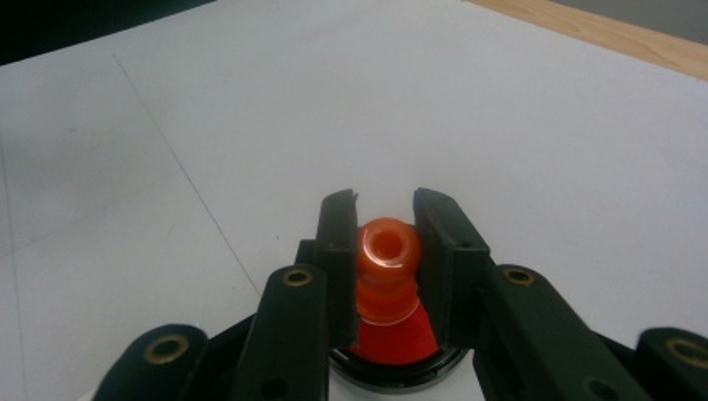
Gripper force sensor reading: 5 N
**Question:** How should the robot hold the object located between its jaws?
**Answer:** Gently but firmly, keeping it upright.

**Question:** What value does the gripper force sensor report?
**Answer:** The gripper force sensor reports 5 N.

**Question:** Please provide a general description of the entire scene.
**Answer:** A dark gripper with two jaws reaches over a white surface marked with a few thin lines. Between the jaws is an orange and red object with a rounded top and a dark, round base. A strip of light wood is visible in the upper right corner, and the upper left corner is dark.

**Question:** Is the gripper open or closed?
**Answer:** The gripper is partly open, with its jaws on either side of an object.

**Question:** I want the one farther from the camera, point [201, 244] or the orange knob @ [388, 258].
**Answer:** point [201, 244]

